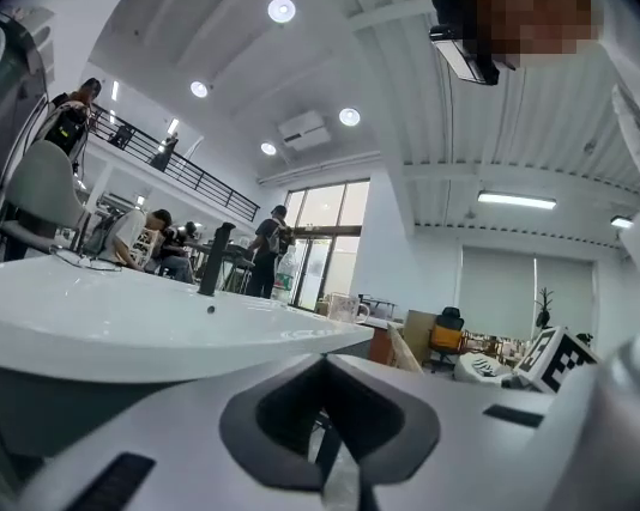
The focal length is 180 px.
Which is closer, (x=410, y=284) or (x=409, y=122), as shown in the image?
(x=409, y=122)

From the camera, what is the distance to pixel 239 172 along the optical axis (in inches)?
233.80

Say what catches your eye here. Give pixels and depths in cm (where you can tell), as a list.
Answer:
- dark faucet (216, 261): 42.3 cm
- sink basin (119, 315)

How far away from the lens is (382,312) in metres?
3.42

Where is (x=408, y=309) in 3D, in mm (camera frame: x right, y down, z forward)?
(1835, 1104, 3426)

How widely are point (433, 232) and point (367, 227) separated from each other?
1569 millimetres

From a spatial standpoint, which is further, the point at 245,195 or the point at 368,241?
the point at 245,195

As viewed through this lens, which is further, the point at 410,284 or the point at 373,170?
the point at 373,170

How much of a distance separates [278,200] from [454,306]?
20.444ft

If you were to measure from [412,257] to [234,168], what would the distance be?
6241 mm

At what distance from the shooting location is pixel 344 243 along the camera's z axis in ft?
16.09

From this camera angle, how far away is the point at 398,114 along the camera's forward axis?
162.4 centimetres

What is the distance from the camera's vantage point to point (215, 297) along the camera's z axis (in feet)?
1.37

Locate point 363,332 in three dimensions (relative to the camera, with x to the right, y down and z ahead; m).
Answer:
(0.111, 0.193, 0.424)

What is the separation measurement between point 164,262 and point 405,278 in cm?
438.2

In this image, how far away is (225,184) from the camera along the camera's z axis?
5555 mm

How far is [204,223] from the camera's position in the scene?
566.3 centimetres

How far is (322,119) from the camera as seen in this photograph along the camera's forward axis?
171.75 inches
